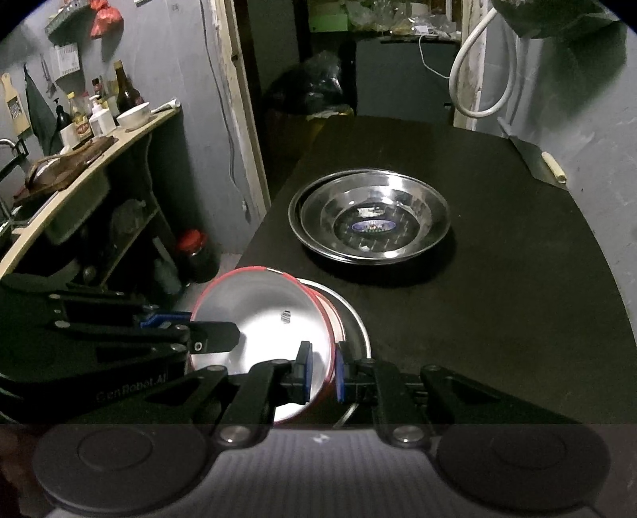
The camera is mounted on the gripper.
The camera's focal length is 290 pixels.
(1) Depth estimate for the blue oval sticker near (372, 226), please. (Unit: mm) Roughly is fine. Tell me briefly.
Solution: Roughly 317mm.
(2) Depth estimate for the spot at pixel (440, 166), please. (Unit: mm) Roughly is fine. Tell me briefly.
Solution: Roughly 417mm.
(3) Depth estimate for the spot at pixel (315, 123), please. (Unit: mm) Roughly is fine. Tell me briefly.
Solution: Roughly 1601mm.
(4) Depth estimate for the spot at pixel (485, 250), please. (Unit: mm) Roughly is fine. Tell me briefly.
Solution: Roughly 297mm.
